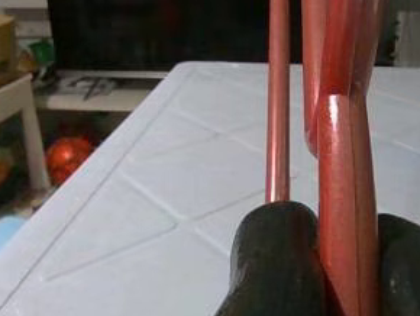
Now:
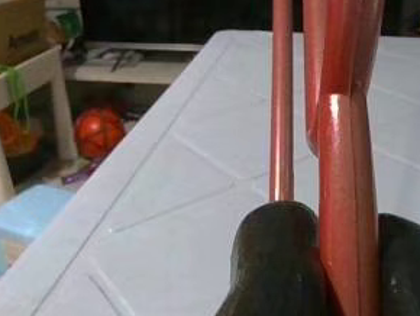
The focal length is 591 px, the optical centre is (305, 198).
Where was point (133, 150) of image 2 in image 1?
[78, 189]
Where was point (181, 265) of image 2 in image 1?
out of view
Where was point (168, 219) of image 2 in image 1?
[104, 265]
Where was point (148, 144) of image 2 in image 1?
[93, 183]
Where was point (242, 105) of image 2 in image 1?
[195, 140]
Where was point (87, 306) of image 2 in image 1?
out of view
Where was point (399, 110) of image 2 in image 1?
hidden
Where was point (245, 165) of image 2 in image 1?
[190, 205]
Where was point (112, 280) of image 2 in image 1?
out of view
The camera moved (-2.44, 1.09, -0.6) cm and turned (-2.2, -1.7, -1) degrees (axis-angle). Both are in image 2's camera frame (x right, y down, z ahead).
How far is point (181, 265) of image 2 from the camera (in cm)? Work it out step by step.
Same point in image 1: out of view, so can't triangulate
Estimated depth ≈ 29.7 cm
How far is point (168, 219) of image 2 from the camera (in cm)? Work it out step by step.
Same point in image 1: (104, 265)
Lens distortion: small
Corrected for the turn = (104, 265) rotated by (2.2, 1.7, 1) degrees = (123, 238)
Parallax in x = 123 - 168 = -45 px
Pixels from centre = 123 - 305 = -182 px
Depth = (focal length * move right - pixels from centre * move ahead) / parallax = (591 * (-2.44) - (-182) * (-0.6)) / (-45) = (-1442.04 - 109.2) / (-45) = -1551.24 / (-45) = 34.5 cm
